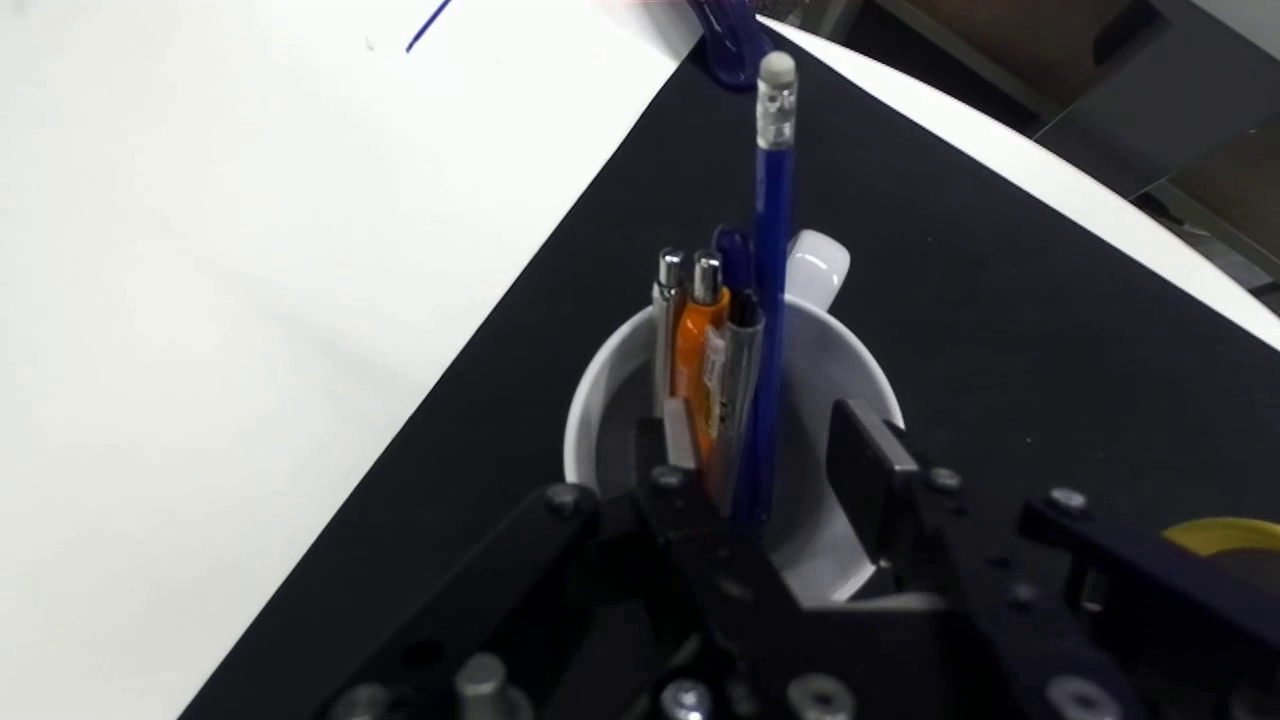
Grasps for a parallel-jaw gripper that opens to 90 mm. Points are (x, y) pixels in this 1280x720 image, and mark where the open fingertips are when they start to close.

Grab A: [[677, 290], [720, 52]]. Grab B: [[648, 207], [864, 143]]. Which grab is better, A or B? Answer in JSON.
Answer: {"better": "B", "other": "slips"}

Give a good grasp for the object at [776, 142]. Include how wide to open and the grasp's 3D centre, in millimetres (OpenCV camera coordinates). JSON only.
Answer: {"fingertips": [[681, 173], [828, 202]], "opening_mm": 35, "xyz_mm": [29, -40, 161]}

